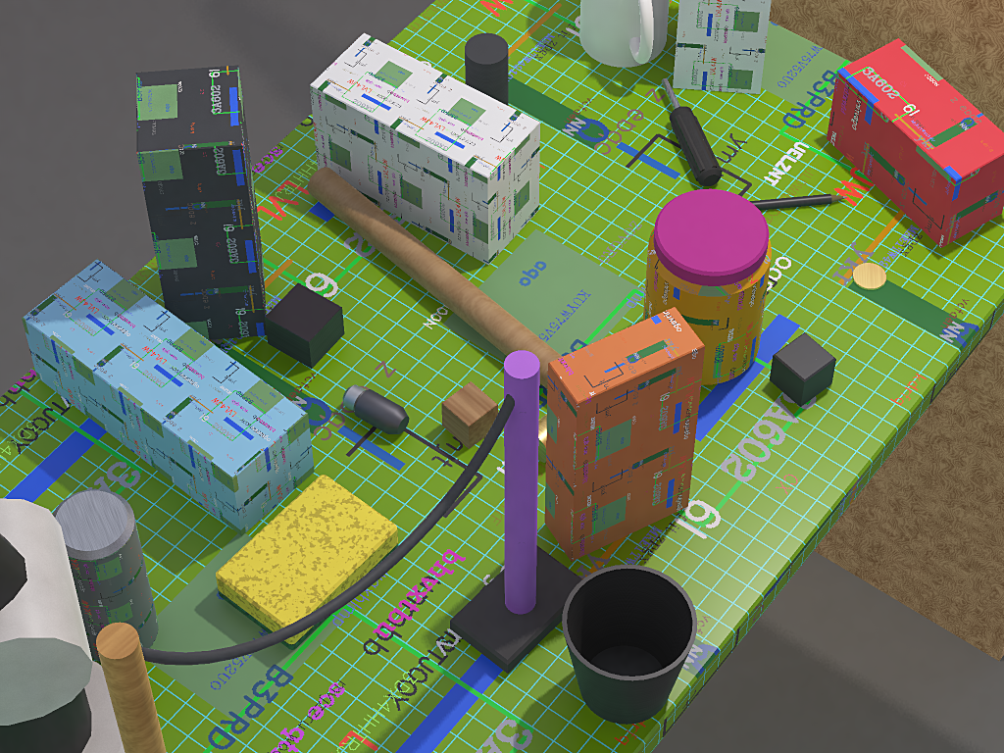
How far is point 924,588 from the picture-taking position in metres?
2.569

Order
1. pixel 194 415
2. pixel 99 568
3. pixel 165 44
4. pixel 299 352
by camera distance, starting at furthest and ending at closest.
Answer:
1. pixel 165 44
2. pixel 299 352
3. pixel 194 415
4. pixel 99 568

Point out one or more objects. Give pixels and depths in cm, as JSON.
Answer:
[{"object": "cylinder", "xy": [487, 66], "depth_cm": 181.4}, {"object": "box", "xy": [427, 147], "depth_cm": 172.2}]

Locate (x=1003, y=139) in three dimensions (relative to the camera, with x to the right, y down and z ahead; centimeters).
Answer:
(36.7, -17.3, 175.3)

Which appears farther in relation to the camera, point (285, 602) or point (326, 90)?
point (326, 90)

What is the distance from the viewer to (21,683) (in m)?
1.370

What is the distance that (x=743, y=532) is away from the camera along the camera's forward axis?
1636 millimetres

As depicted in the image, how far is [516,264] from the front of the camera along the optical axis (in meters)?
1.781

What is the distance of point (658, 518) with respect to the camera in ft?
5.377

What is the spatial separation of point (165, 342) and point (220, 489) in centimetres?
11.6

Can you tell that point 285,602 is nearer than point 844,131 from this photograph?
Yes

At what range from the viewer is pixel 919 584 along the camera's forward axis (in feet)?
8.432

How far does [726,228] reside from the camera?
163.6cm

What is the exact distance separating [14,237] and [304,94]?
0.420m

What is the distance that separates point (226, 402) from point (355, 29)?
1.606 meters

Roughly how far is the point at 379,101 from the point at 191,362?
252mm

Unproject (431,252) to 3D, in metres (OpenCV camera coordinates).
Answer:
(-0.052, -0.091, 1.758)

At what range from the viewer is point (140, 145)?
5.178 feet
